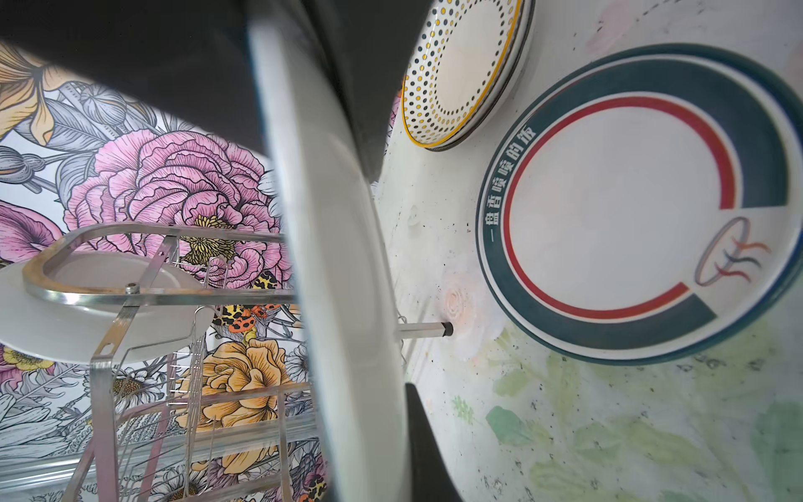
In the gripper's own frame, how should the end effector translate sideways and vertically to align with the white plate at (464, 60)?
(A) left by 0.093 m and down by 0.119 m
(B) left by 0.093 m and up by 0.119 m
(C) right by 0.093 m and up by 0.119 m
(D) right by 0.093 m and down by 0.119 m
C

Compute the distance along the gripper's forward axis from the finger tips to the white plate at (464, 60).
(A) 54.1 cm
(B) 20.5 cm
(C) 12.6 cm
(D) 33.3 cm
D

